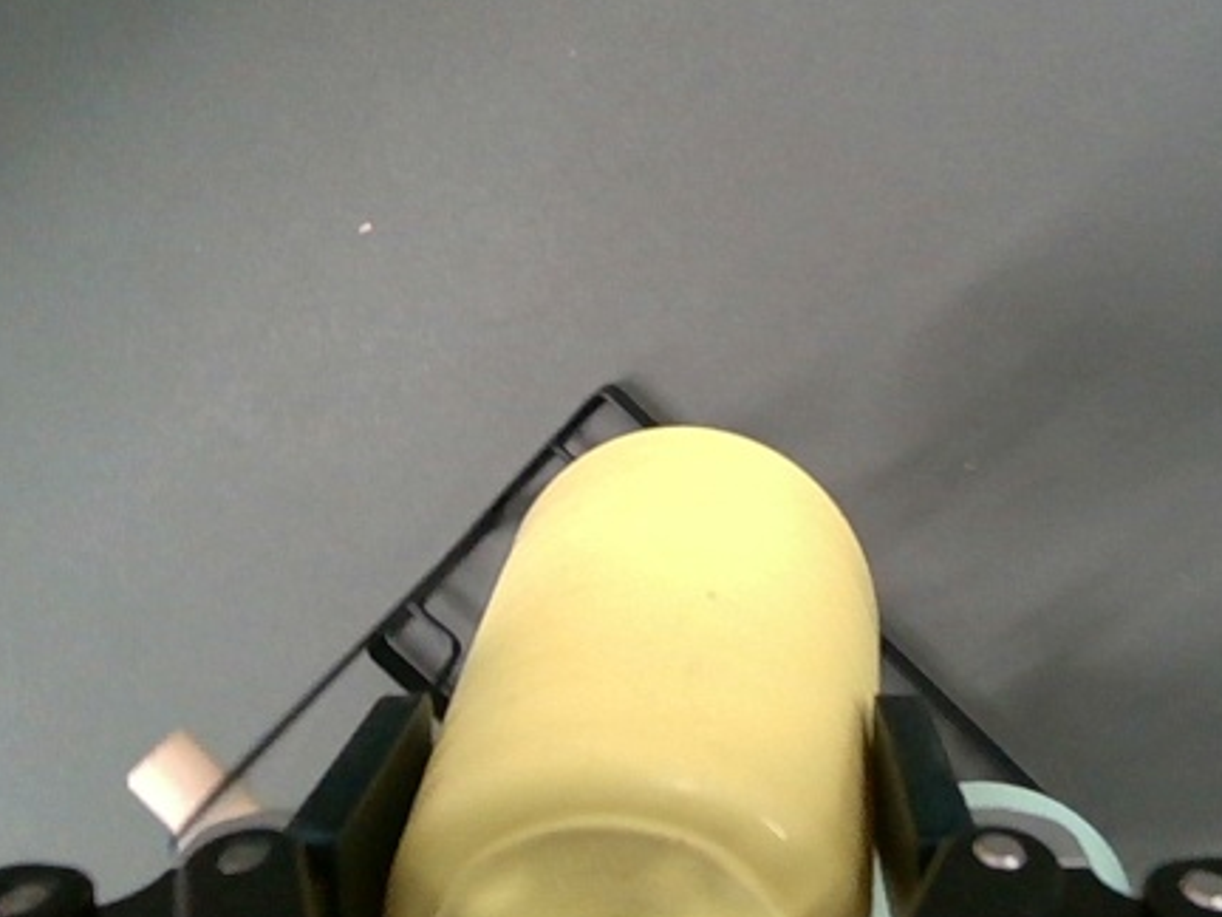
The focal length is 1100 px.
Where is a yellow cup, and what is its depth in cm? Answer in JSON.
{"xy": [632, 864], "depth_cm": 11.2}
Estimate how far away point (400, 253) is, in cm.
36.4
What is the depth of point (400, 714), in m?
0.150
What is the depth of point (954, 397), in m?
0.348
